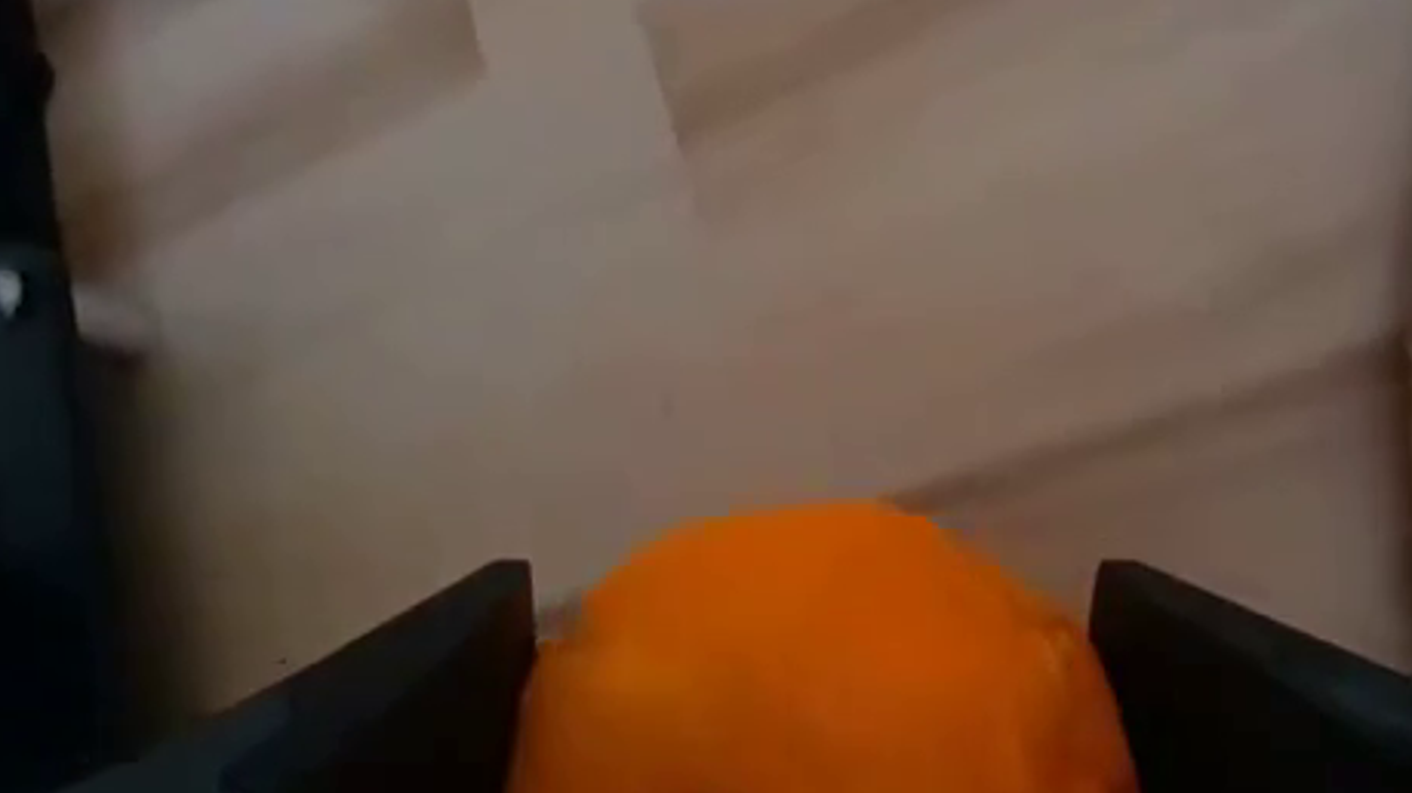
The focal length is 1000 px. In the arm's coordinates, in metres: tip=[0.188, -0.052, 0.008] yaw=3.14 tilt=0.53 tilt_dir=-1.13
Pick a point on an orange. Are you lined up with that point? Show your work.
Orange: pixel (804, 739)
Spot straight below the gripper: (828, 613)
Error right in the image ≈ 0.003 m
Error up in the image ≈ -0.009 m
Image right, in the arm's axes = (cos(yaw), sin(yaw)) = (cos(3.14), sin(3.14)) = (-1.000, 0.002)
Image up, in the arm's axes = (-sin(yaw), cos(yaw)) = (-0.002, -1.000)
Move = error right · image right + error up · image up = 0.003 · (-1.000, 0.002) + (-0.009) · (-0.002, -1.000) = (-0.003, 0.009) m
New position = tip + move = (0.188, -0.052) + (-0.003, 0.009) = (0.185, -0.043) m
Length of the move = √((-0.003)² + 0.009²) = 0.009 m
Lined up (within 0.02 m)? 0.009 < 0.02, so yes
